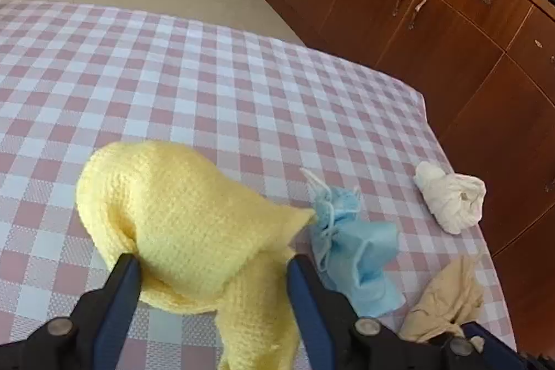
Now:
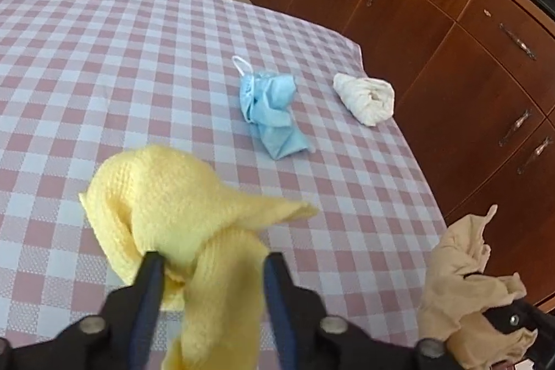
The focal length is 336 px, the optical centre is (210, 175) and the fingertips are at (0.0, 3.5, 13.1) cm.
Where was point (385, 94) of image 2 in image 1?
[475, 194]
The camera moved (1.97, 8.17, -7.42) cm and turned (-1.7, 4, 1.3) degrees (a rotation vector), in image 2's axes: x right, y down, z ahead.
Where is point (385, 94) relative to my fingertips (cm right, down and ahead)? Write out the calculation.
In image 1: (475, 194)
Lens distortion: too large to triangulate
Estimated depth ≈ 28.7 cm
Right of the camera ≈ 17.0 cm
Down from the camera ≈ -7.9 cm
From the fingertips = (right, down, depth) - fingertips = (17.0, -7.9, 28.7) - (0.0, 3.5, 13.1) = (17.0, -11.4, 15.6) cm
Is that point where the fingertips would close? no
